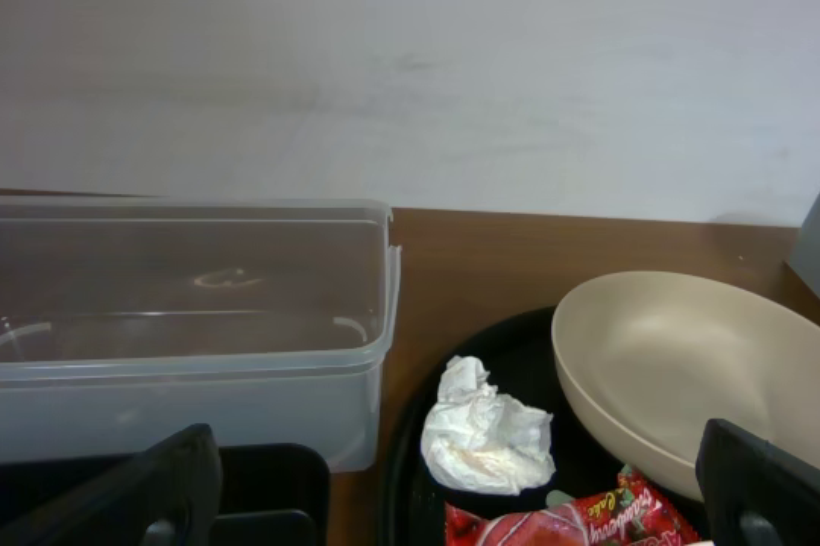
Does the tissue @ 486,455 lie left or right of the jaws?
right
How far left/right must the TCP travel to sit in line with the round black tray @ 510,346? [centimetres]
3.5 right
How far forward is the tissue @ 486,455, measured from the fingertips along where the gripper points? [centimetres] Just the number.
14.1
Along the gripper's pointing direction, would the round black tray @ 510,346 lie beyond a 10cm advance?
yep
